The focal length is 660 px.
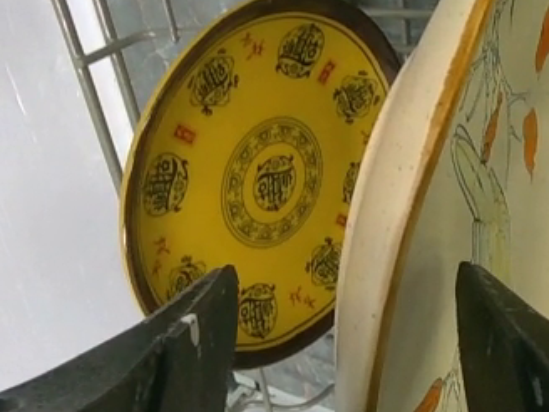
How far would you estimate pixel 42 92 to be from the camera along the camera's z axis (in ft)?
1.334

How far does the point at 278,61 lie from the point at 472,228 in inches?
4.37

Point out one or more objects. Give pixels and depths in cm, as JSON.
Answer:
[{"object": "upright cream floral plate", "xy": [496, 226], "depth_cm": 19.9}, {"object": "yellow-and-dark patterned plate", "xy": [253, 176], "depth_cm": 26.2}]

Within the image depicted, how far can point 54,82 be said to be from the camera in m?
0.411

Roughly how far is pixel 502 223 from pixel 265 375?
1.058ft

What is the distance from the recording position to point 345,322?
119 mm

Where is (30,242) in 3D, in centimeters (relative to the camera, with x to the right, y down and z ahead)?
(-14.7, 2.2, 42.1)

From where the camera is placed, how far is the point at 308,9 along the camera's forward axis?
244 mm

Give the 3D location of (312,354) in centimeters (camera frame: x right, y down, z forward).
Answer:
(2.6, 9.9, 44.0)

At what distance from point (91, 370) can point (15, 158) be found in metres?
0.339

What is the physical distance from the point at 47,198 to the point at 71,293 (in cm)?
6.9

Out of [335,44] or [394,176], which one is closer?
[394,176]

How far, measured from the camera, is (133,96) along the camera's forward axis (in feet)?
1.321

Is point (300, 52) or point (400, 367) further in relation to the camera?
point (300, 52)

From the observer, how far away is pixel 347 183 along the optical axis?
0.989 feet

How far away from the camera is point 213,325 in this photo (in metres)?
0.127

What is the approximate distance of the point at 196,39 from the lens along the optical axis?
21.1 cm

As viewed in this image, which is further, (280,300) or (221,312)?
(280,300)
